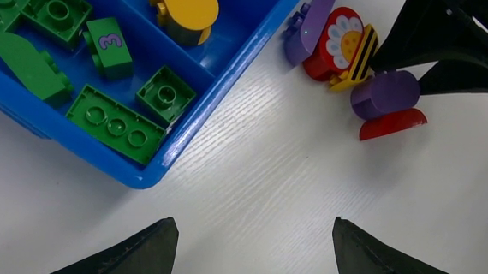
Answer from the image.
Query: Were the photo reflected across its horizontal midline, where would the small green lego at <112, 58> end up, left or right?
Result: Left
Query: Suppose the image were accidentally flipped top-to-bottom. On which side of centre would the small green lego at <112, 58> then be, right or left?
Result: Left
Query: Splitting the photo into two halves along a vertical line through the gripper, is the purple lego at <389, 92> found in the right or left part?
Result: Right
